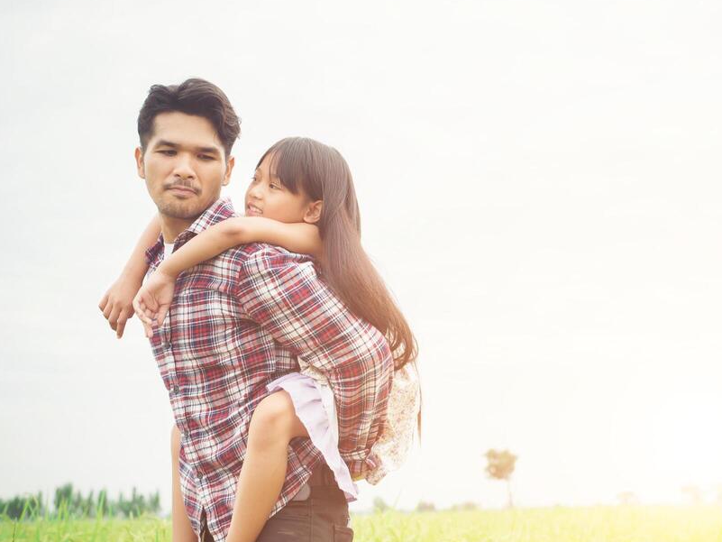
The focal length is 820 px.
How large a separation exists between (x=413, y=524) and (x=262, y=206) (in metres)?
6.56

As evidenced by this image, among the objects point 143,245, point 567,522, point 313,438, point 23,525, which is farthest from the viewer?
point 567,522

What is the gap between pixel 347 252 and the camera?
2.54 meters

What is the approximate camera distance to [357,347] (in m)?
2.38

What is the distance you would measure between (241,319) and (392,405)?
622 mm

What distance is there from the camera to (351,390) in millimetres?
2399

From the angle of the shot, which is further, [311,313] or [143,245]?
[143,245]

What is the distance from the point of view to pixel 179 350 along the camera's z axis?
2551 mm

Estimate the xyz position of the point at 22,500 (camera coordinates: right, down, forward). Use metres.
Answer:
(-2.49, 1.72, 6.46)

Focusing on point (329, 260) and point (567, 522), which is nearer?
point (329, 260)

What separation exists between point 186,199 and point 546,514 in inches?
422

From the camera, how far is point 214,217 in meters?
2.67

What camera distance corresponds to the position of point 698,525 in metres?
9.57

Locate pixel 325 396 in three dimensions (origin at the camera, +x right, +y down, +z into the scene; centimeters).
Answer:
(-10, 36, 238)

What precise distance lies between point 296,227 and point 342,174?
0.84 feet

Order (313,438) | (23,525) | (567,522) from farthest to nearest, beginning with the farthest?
(567,522)
(23,525)
(313,438)

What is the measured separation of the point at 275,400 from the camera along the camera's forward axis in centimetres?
230

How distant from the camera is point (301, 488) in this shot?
2330mm

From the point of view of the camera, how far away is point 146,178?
9.32ft

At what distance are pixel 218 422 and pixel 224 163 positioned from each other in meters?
0.89

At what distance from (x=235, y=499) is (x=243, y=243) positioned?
0.73 meters

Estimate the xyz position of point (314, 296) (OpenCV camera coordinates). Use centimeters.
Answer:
(-13, 7, 236)

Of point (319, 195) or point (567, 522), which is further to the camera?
point (567, 522)
